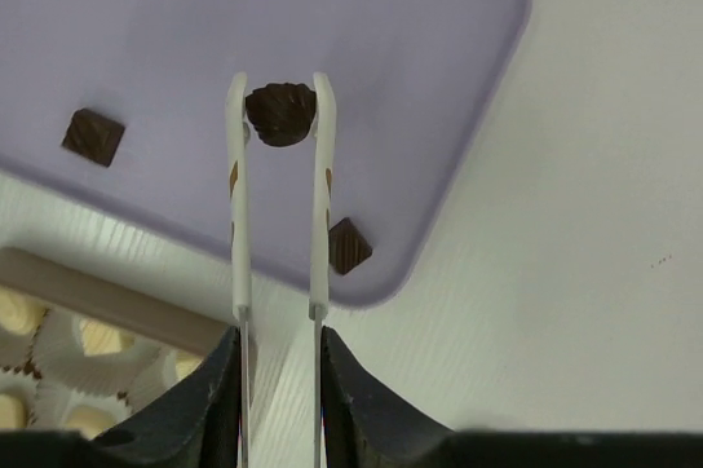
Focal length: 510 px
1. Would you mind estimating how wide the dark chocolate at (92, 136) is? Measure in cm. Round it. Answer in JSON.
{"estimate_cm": 3}
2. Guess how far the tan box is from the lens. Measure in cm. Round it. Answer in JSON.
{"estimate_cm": 28}
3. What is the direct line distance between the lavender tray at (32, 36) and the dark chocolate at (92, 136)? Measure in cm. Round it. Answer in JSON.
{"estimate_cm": 7}
